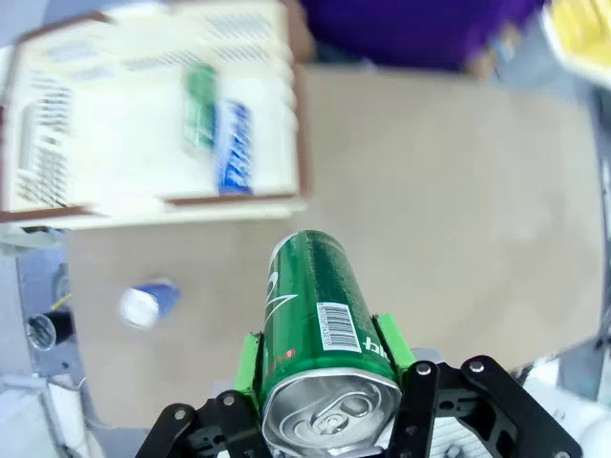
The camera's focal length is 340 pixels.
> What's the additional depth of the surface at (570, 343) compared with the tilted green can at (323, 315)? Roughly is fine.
About 58 cm further away.
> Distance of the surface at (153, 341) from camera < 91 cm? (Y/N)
Y.
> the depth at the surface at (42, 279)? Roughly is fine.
Looks like 121 cm.
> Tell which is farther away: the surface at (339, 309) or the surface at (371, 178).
My answer is the surface at (371, 178).
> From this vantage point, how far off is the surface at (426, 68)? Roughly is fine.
61 cm, roughly.
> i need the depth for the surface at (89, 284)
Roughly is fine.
It's roughly 49 cm from the lens.
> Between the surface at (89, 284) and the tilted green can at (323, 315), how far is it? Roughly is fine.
My estimate is 53 cm.
